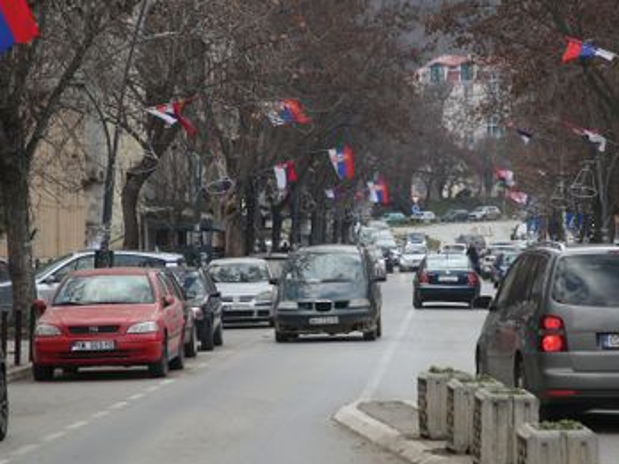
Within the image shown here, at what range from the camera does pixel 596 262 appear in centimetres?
1788

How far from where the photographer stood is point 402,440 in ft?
55.9

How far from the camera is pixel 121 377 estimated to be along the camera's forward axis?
95.8 feet

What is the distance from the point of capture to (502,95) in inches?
2648

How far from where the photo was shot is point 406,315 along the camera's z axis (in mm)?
54069

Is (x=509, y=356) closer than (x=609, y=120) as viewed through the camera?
Yes

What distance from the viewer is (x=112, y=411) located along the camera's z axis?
22.2 meters

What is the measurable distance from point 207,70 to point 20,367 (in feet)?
80.9

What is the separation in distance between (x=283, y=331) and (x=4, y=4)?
14843 millimetres

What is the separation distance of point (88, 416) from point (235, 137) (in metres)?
49.3

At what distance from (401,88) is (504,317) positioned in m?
51.8

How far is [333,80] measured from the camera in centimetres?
6821

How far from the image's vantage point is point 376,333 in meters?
39.8

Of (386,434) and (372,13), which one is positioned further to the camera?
(372,13)

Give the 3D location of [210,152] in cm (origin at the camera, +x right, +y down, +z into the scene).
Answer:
(-342, -277, 6748)

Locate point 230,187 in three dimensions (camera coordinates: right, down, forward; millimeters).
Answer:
(-2781, -1563, 68460)

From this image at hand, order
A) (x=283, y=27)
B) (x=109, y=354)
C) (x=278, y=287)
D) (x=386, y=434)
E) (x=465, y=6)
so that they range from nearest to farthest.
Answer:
(x=386, y=434), (x=109, y=354), (x=278, y=287), (x=465, y=6), (x=283, y=27)

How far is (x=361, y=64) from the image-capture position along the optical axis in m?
69.6

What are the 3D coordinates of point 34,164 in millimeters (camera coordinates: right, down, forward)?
(-9693, -2384, 68866)

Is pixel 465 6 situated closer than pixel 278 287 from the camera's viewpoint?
No

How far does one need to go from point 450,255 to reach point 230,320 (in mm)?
12758

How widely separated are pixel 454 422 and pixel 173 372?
1535 cm

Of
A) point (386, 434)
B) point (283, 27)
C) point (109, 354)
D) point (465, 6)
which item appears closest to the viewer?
point (386, 434)
